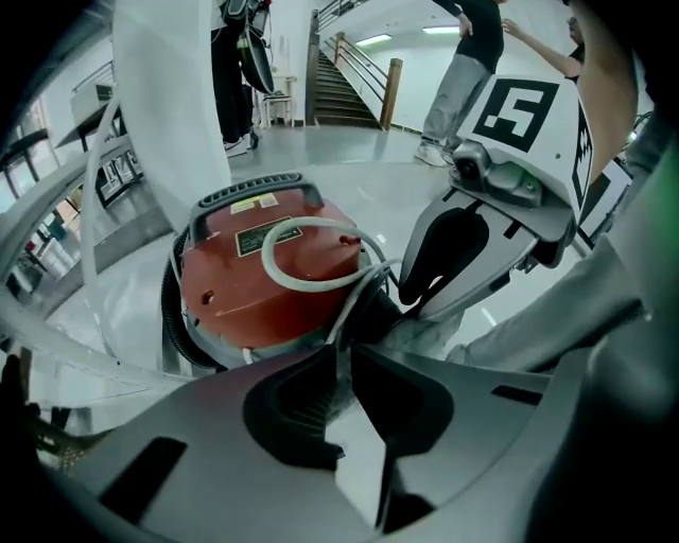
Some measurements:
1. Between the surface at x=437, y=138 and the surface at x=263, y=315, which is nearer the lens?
the surface at x=263, y=315
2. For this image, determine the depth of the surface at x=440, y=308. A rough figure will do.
0.10 metres
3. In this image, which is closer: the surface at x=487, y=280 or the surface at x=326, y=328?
the surface at x=487, y=280
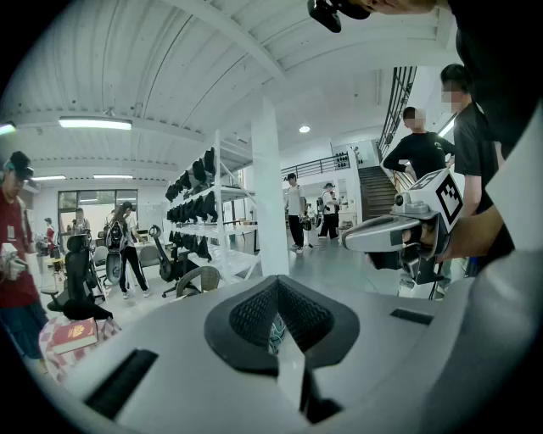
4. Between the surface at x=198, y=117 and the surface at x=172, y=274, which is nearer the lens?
the surface at x=172, y=274
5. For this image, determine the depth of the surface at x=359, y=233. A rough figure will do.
0.15 metres
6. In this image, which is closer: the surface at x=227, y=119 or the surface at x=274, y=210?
the surface at x=274, y=210
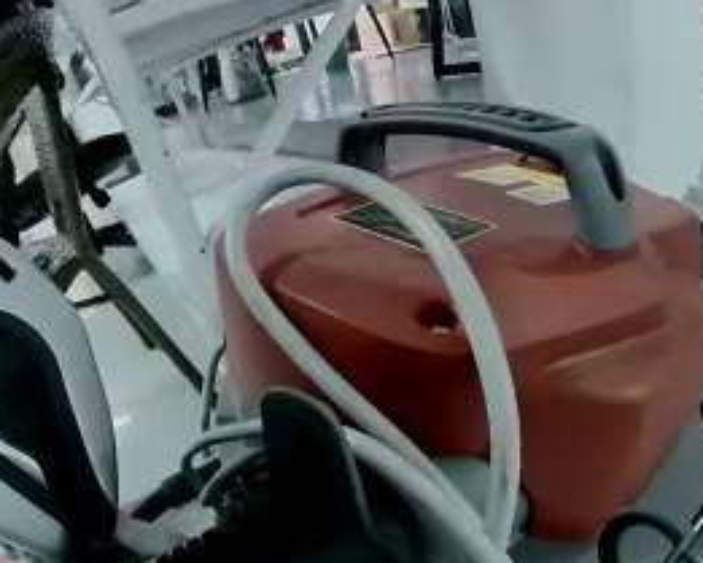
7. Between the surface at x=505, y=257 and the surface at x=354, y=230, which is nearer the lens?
the surface at x=505, y=257
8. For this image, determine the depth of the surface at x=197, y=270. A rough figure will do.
0.49 metres
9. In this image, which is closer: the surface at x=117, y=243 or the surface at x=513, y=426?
the surface at x=513, y=426
